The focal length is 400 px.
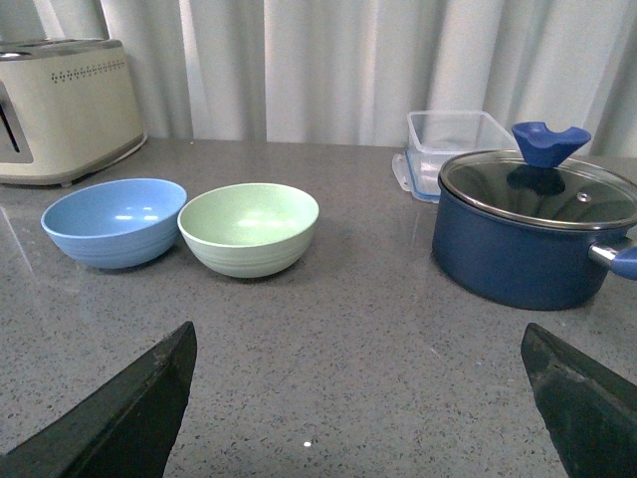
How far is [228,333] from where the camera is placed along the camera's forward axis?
12.51 inches

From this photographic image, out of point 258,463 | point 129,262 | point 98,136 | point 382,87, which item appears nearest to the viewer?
point 258,463

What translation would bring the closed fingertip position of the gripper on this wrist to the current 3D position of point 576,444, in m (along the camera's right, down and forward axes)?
(0.046, 0.019, -0.019)

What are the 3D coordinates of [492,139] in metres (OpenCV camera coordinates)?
(0.277, -0.166, 0.631)

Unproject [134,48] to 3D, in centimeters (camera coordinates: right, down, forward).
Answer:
(-32.6, -34.6, 69.4)

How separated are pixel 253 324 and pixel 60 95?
0.450 metres

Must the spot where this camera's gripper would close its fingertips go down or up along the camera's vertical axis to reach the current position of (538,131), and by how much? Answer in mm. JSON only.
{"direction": "up", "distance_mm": 120}

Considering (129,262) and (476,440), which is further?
(129,262)

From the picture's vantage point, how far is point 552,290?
326 mm

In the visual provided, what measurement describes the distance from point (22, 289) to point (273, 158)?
1.359ft

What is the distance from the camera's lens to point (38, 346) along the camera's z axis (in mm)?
306

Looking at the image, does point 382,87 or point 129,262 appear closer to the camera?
point 129,262

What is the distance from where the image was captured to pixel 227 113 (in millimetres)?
748

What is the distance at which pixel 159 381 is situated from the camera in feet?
0.261

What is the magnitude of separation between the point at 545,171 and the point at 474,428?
0.245 metres

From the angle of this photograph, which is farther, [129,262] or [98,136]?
[98,136]

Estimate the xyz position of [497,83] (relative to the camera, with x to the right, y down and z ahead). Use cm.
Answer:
(30.9, -27.9, 68.1)

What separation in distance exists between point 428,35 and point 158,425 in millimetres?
725

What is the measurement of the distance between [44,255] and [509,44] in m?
0.731

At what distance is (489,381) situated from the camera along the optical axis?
0.905 ft

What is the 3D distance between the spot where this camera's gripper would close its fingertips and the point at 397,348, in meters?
0.218

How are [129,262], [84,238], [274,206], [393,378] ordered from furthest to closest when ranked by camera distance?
[274,206], [129,262], [84,238], [393,378]

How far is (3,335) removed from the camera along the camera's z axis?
31.6cm

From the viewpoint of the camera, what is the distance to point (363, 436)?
0.791 feet

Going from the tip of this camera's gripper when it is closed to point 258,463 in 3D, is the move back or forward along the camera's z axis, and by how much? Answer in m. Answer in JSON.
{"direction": "forward", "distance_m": 0.126}

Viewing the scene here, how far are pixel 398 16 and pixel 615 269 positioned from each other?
0.516 meters

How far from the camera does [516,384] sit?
0.900 feet
